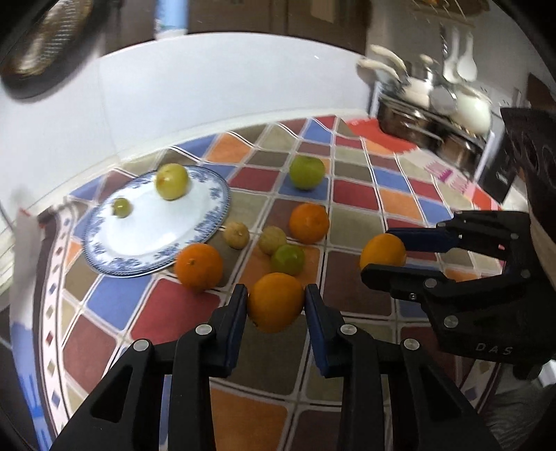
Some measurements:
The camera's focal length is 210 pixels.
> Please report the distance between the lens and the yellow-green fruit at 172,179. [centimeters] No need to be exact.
24 centimeters
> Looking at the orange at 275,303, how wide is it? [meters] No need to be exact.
0.03 meters
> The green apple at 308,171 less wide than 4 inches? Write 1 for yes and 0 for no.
1
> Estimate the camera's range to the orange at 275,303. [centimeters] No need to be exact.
11 centimeters
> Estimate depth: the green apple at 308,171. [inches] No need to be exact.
10 inches
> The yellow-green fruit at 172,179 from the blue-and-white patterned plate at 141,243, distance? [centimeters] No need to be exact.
9 centimeters
